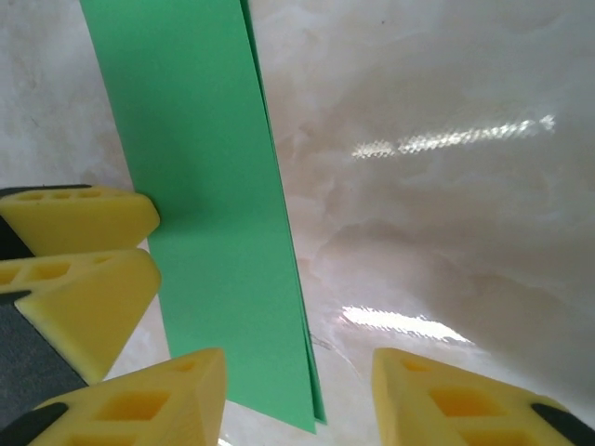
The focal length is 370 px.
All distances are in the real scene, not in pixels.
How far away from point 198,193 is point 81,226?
5.0 cm

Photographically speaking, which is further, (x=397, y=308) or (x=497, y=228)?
(x=397, y=308)

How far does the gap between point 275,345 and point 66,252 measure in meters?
0.10

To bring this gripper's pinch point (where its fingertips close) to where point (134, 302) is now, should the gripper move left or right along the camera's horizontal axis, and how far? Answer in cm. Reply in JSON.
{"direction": "left", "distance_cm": 5.2}

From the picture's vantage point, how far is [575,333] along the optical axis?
8.2 centimetres

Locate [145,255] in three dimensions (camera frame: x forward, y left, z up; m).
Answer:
(0.125, 0.052, -0.010)

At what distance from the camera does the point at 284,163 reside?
0.12 m

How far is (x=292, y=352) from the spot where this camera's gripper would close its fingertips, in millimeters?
51

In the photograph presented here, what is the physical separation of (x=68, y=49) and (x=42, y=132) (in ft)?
0.24

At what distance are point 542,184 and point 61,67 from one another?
223mm

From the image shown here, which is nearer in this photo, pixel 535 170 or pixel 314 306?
pixel 535 170

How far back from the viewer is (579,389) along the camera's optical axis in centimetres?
8.5

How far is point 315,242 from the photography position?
0.395 ft

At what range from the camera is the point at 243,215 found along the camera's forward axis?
137mm

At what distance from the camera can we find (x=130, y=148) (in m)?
0.17

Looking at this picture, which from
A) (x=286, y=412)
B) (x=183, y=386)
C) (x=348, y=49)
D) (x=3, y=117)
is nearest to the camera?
(x=183, y=386)

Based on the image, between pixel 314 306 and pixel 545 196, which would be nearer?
pixel 545 196

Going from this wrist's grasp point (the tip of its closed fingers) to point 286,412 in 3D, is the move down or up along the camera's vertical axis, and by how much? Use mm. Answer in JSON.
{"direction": "down", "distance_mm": 44}

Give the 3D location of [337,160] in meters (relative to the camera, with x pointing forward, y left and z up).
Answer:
(0.107, -0.011, 0.020)

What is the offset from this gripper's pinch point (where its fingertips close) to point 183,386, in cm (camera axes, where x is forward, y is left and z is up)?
(-2.4, 2.2, 0.5)

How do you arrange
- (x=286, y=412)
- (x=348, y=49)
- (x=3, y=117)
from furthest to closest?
1. (x=3, y=117)
2. (x=286, y=412)
3. (x=348, y=49)

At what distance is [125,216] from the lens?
15.5 centimetres

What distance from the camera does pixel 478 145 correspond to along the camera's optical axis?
8.4 cm

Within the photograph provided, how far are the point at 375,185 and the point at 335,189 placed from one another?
0.043 ft

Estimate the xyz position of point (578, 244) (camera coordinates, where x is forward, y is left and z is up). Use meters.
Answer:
(0.077, -0.060, -0.004)

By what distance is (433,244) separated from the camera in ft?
0.32
